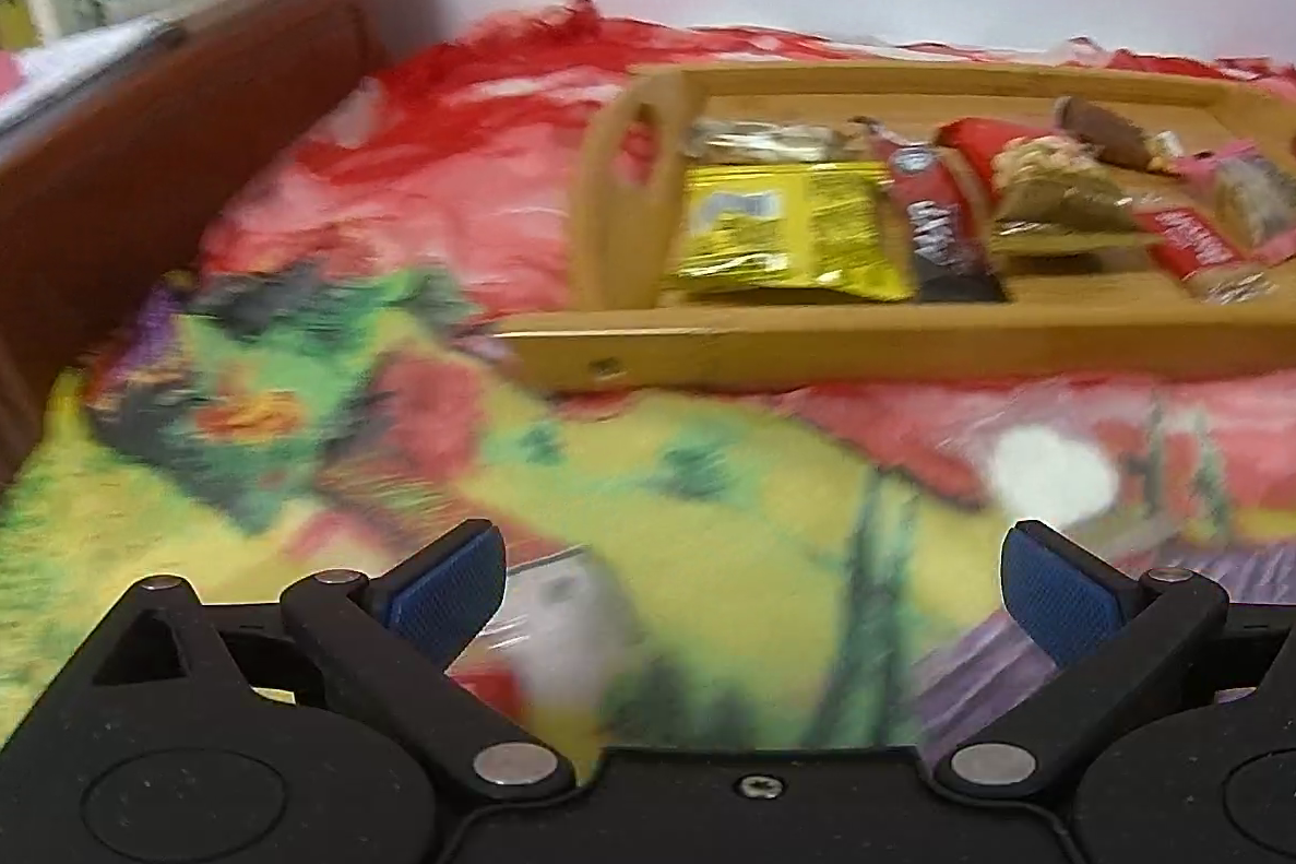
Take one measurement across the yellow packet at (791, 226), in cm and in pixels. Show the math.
Real size ≈ 7.0 cm
Edge pixels: (685, 222), (881, 231)
Size in the image = sqrt((881 - 685)^2 + (231 - 222)^2) = 196 px
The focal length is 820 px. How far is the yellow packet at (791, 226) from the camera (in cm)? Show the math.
Distance from the camera = focal length * real size / size in the image = 820 * 7.0 / 196 = 29.3 cm
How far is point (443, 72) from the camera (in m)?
0.62
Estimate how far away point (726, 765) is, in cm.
6.2
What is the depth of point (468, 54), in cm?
64.3
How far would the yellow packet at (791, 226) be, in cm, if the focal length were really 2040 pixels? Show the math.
Distance from the camera = focal length * real size / size in the image = 2040 * 7.0 / 196 = 72.9 cm
